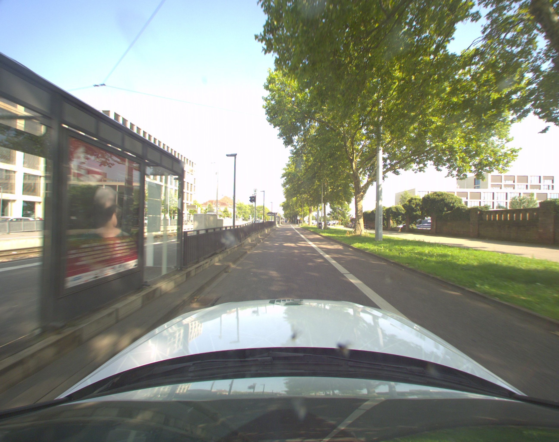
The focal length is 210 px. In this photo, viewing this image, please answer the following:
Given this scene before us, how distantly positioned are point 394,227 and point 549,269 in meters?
26.0

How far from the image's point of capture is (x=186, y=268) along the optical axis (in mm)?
5154

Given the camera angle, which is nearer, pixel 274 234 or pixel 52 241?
pixel 52 241

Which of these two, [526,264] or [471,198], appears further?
[471,198]

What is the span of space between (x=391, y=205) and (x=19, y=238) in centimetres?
3642

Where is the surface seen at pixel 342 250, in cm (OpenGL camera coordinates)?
(299, -154, -1058)

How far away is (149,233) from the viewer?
20359mm

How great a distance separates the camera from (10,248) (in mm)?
10044

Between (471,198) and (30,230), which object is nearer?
(30,230)

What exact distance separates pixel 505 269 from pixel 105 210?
27558 mm

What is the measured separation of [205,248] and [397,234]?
20.6 meters

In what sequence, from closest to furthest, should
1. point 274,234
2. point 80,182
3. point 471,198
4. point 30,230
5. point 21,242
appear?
point 21,242 → point 30,230 → point 274,234 → point 80,182 → point 471,198

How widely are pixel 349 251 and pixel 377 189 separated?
23.5 ft

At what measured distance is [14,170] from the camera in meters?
27.2

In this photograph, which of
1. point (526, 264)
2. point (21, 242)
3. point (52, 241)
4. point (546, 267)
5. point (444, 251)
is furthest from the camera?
point (52, 241)

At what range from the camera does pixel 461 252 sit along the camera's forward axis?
9333mm

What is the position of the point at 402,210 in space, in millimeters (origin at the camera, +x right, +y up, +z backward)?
(17142, 1319, -30080)

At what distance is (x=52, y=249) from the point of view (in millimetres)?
10734

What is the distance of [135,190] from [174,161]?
44.7 metres

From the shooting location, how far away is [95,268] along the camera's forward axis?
4.85 meters

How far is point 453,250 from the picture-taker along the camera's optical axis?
9815 mm

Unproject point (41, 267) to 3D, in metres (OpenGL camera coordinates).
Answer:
(-5.41, -1.06, -4.67)

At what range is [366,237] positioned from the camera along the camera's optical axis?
16944mm
